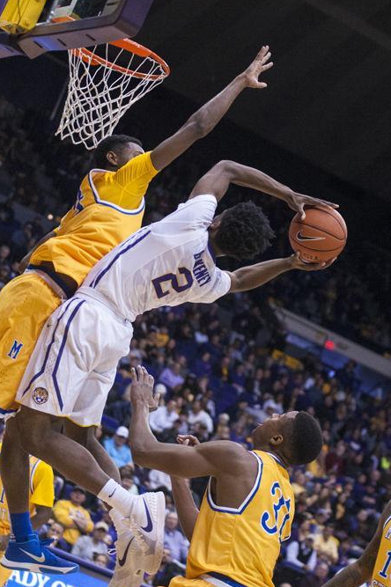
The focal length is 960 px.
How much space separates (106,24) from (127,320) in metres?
1.50

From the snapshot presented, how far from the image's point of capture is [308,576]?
484 inches

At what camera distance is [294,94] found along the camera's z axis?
1820 cm

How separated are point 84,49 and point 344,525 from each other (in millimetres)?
9496

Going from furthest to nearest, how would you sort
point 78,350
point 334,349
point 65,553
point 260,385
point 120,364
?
point 334,349, point 260,385, point 120,364, point 65,553, point 78,350

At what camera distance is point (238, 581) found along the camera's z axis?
13.4ft

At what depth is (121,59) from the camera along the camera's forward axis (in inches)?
316

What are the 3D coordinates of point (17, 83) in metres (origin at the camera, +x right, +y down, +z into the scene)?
(-3.37, -3.98, 17.96)

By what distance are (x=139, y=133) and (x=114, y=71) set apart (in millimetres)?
10404

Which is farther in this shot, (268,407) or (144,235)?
(268,407)

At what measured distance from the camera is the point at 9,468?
4.53 m

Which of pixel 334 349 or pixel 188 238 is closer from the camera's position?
pixel 188 238

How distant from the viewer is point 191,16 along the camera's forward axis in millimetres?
16976

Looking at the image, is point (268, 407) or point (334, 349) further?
point (334, 349)

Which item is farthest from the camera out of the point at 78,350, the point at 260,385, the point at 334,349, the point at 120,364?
the point at 334,349

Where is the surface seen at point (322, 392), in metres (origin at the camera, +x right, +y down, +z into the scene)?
(2.40, 1.86, 18.15)

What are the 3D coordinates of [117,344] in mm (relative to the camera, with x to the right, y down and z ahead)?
(-365, 239, 4459)

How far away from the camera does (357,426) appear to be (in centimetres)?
1789

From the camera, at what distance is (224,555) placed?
4.10m

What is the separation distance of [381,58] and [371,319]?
6.17 meters

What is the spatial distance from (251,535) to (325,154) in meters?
16.0

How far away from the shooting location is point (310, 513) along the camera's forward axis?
13883 millimetres

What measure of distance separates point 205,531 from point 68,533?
6.24 meters
